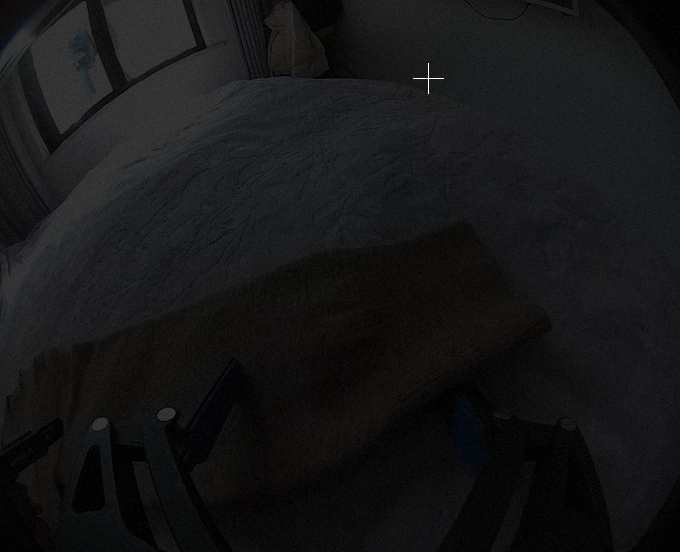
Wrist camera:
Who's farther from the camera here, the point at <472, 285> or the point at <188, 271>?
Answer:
point at <188, 271>
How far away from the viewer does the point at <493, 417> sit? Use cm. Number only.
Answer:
6
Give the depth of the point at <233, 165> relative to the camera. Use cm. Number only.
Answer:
25
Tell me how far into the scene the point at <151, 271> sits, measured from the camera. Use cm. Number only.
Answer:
19
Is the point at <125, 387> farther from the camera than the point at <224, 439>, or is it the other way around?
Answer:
point at <125, 387>
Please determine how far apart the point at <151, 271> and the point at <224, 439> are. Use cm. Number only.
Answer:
17
